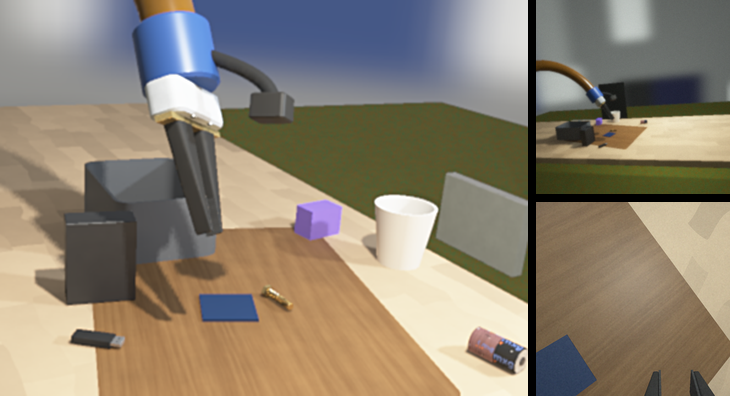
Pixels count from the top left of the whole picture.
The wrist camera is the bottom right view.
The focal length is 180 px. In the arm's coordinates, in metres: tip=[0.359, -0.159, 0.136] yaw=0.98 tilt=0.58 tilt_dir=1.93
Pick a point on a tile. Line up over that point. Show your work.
Tile: at (552, 371)
Spot straight below the gripper: (632, 354)
Gap right in the picture ~ -0.079 m
Gap up in the picture ~ -0.011 m
Picture right, in the arm's axes = (cos(yaw), sin(yaw)) = (cos(0.98), sin(0.98)) = (0.557, 0.830)
Picture up, in the arm's axes = (-sin(yaw), cos(yaw)) = (-0.830, 0.557)
Move = gap right * picture right + gap up * picture up = -0.079 * (0.557, 0.830) + (-0.011) * (-0.830, 0.557) = (-0.035, -0.072) m
New position = tip + move = (0.359, -0.159) + (-0.035, -0.072) = (0.324, -0.231) m
Length of the move = sqrt((-0.035)**2 + (-0.072)**2) = 0.080 m
Lined up before moving (within 0.02 m)? 0.080 >= 0.02, so no
